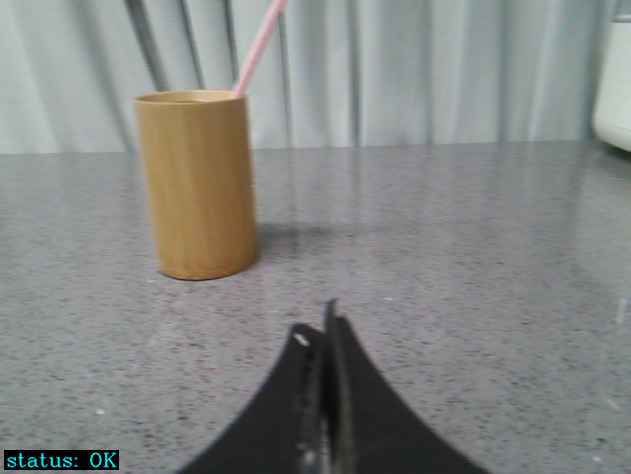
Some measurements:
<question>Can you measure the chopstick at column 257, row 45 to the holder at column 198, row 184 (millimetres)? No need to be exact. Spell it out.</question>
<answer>one hundred five millimetres</answer>
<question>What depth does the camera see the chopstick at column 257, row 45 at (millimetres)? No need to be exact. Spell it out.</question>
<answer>three hundred thirty-nine millimetres</answer>
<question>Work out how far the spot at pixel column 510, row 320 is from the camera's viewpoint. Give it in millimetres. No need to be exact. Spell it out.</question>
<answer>three hundred millimetres</answer>
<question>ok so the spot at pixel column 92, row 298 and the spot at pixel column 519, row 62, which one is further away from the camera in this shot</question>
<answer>the spot at pixel column 519, row 62</answer>
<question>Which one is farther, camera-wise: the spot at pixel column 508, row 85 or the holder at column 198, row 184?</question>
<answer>the spot at pixel column 508, row 85</answer>
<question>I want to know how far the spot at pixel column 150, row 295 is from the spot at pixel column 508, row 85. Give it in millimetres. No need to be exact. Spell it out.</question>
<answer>five hundred ninety-nine millimetres</answer>
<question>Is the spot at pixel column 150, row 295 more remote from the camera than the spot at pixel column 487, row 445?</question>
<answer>yes</answer>
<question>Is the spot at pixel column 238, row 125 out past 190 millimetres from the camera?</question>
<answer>yes</answer>
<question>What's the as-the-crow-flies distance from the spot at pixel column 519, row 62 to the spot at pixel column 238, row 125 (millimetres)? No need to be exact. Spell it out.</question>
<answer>five hundred twenty-three millimetres</answer>
